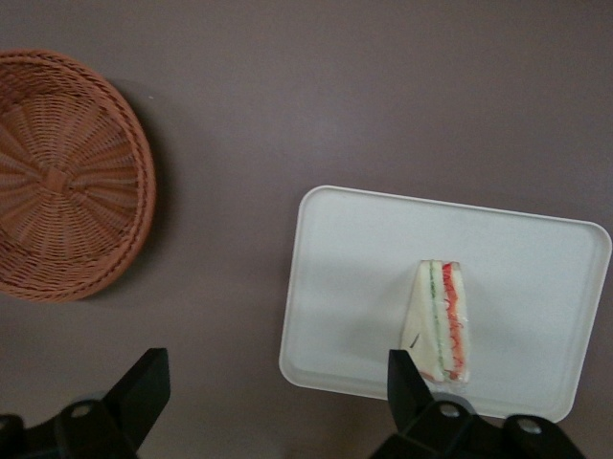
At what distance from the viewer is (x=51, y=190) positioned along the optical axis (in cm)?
47.1

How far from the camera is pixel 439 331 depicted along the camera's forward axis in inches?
16.10

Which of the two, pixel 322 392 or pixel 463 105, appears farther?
pixel 322 392

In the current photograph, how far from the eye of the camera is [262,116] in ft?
1.494

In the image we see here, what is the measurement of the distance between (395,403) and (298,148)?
0.367 metres

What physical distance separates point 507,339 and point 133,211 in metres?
0.499

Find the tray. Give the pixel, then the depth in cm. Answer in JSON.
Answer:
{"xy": [354, 268], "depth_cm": 47.2}

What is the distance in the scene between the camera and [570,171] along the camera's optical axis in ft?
1.442

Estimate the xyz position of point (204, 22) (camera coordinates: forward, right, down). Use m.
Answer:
(0.446, -0.126, -0.257)

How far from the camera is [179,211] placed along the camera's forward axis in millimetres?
478

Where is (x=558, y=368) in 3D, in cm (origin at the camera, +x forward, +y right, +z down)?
(47.0, 31.8, 17.1)

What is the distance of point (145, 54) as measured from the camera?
45.4 centimetres

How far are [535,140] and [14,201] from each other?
654 mm

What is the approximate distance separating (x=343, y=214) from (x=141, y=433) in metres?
0.365

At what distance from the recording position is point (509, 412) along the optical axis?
0.482 metres

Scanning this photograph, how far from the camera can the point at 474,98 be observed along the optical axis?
1.431 feet

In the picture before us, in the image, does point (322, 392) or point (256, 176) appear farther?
point (322, 392)
